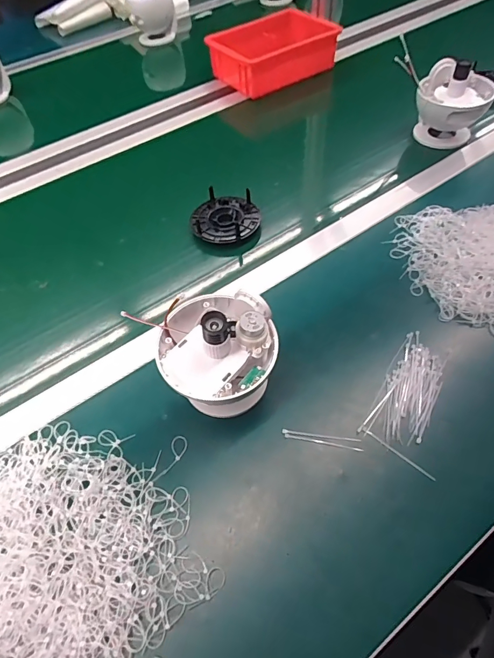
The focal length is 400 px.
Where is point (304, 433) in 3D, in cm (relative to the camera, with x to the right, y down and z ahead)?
(5.9, 10.8, 40.3)

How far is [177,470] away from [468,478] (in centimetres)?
27.8

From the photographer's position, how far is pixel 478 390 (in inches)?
16.49

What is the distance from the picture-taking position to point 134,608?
1.048ft

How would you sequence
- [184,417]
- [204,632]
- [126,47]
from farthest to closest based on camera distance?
[126,47] → [184,417] → [204,632]

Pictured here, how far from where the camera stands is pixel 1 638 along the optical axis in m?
0.300

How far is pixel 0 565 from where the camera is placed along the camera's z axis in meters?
0.332

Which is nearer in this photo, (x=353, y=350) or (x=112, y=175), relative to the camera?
(x=353, y=350)

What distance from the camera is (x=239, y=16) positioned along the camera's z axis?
1.182m

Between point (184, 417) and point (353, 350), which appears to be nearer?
point (184, 417)

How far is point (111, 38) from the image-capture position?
1139mm

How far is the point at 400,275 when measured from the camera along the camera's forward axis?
0.520 meters

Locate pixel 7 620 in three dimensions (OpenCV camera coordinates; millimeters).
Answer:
(-189, 231, 306)

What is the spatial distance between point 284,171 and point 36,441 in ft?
2.485

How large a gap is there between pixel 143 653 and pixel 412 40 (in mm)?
1324

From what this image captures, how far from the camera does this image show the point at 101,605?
1.045ft

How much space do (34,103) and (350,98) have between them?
802 mm

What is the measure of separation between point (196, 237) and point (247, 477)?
0.344 m

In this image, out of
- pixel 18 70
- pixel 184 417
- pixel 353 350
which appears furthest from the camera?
pixel 18 70

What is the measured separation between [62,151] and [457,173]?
0.686 m

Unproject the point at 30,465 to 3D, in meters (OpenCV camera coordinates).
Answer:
(-0.216, 0.137, 0.394)

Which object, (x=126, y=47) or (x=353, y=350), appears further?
(x=126, y=47)

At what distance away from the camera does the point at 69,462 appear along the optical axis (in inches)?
15.54
